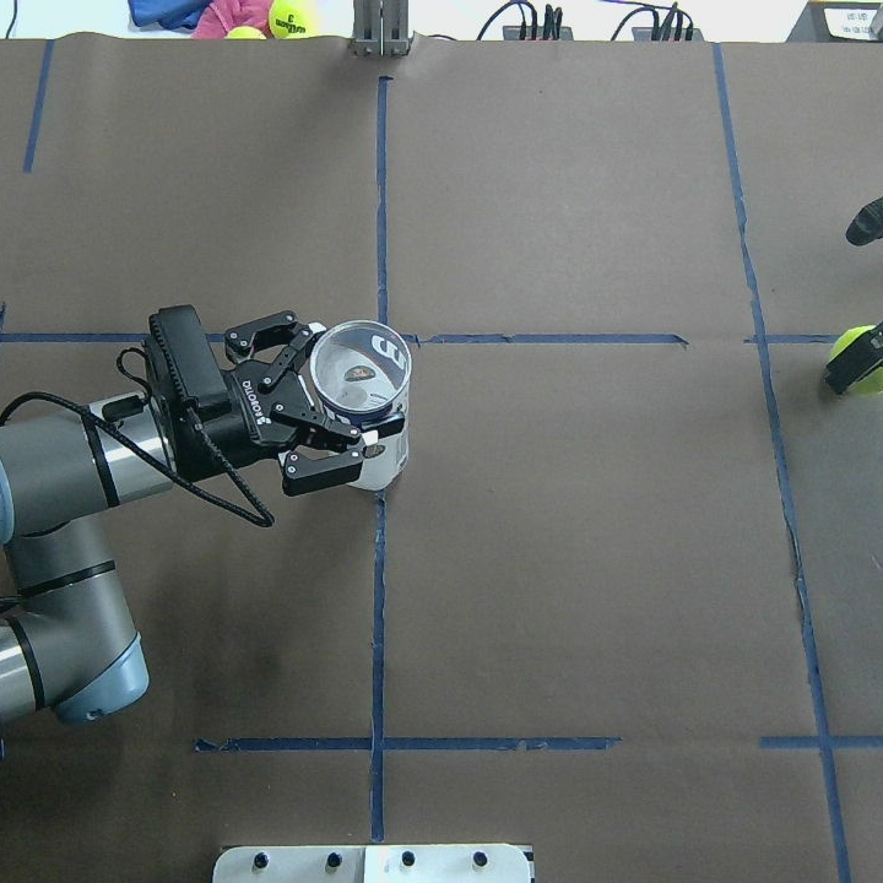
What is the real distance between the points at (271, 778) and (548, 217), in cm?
64.0
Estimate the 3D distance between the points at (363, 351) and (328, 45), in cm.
51.1
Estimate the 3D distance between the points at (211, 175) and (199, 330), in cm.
47.8
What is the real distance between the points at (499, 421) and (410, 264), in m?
0.206
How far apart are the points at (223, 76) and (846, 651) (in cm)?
91.3
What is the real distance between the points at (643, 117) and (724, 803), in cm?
73.7
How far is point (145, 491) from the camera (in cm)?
60.2
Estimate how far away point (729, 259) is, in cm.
93.6
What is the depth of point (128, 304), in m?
0.910
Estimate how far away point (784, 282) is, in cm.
92.2
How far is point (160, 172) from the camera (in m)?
0.972
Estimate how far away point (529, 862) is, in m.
0.715
